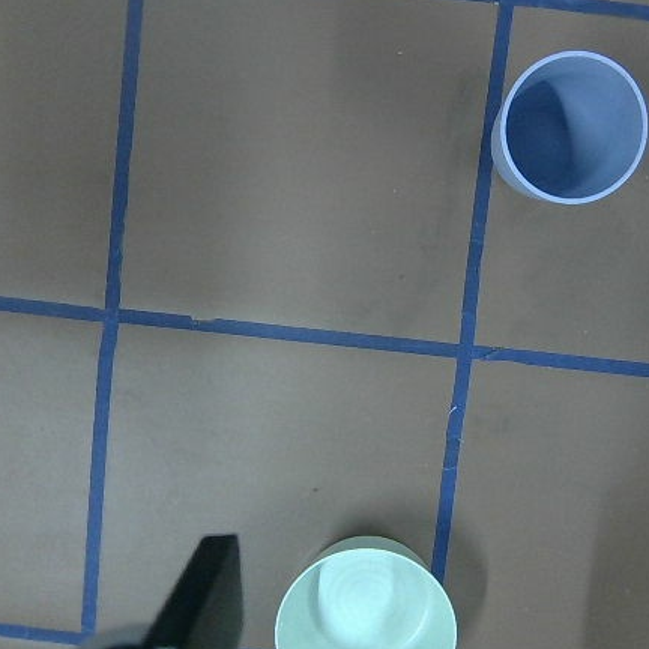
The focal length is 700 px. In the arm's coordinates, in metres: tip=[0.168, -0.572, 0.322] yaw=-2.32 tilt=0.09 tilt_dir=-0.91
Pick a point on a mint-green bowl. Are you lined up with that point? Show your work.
Mint-green bowl: at (364, 598)
Where the gripper would land: (409, 366)
Gap right in the picture ≈ -0.037 m
Gap up in the picture ≈ -0.169 m
Picture right, in the arm's axes = (cos(yaw), sin(yaw)) = (cos(-2.32), sin(-2.32)) = (-0.681, -0.732)
Picture up, in the arm's axes = (-sin(yaw), cos(yaw)) = (0.732, -0.681)
Move = gap right × picture right + gap up × picture up = -0.037 × (-0.681, -0.732) + (-0.169) × (0.732, -0.681) = (-0.099, 0.142) m
Target = tip + move = (0.168, -0.572) + (-0.099, 0.142) = (0.069, -0.430) m
Length of the move = √((-0.099)² + 0.142²) = 0.173 m
Lined up (within 0.02 m)? 0.173 ≥ 0.02, so no
